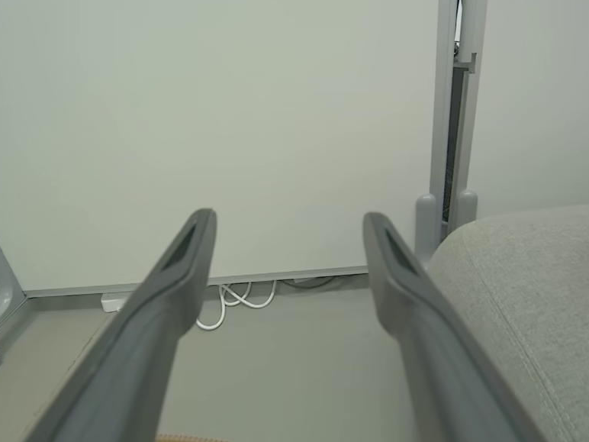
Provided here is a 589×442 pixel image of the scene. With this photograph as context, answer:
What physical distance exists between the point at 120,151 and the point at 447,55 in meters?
0.621

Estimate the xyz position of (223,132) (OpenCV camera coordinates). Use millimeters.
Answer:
(-133, -165, 687)

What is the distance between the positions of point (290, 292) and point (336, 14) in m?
0.598

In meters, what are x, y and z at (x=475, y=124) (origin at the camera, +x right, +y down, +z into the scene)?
(0.332, -0.177, 0.671)

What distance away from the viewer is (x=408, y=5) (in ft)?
1.903

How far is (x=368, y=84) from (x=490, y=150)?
0.878ft

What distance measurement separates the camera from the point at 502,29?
591mm

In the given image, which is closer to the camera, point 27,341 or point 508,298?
point 508,298

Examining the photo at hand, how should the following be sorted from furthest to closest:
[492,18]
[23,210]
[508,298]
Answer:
[23,210]
[492,18]
[508,298]

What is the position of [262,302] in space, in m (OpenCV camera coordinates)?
(-0.075, 0.190, 0.879)

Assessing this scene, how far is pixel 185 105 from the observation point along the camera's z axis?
665 millimetres

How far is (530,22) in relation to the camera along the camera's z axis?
0.584 metres

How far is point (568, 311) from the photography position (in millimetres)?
298

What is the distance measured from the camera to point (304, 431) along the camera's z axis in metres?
0.603

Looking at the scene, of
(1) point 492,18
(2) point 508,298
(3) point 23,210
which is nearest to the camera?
(2) point 508,298

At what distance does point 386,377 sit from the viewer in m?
0.673

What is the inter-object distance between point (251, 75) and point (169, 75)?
0.472 feet

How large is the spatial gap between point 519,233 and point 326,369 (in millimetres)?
438

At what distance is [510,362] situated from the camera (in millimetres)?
297

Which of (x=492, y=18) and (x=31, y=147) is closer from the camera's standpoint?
(x=492, y=18)

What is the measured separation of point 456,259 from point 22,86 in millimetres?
771

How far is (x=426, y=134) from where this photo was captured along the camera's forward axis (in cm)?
68.3

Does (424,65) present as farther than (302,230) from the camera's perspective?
No
